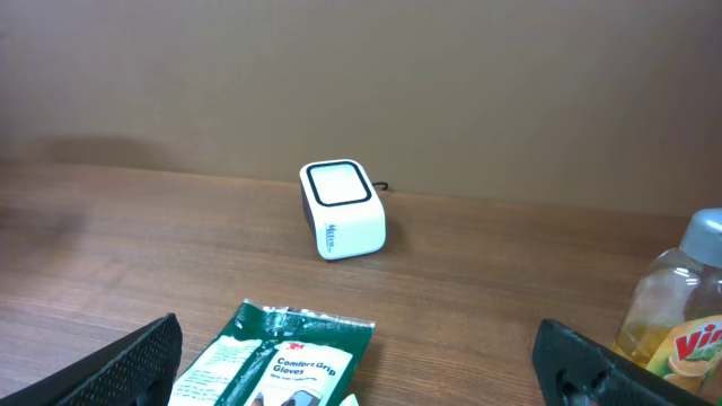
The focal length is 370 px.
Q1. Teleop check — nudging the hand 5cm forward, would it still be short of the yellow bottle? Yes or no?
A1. yes

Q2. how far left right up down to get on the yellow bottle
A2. right by 19.8cm and down by 10.5cm

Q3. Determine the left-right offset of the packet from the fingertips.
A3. left by 6.3cm

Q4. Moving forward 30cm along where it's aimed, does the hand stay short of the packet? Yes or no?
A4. no

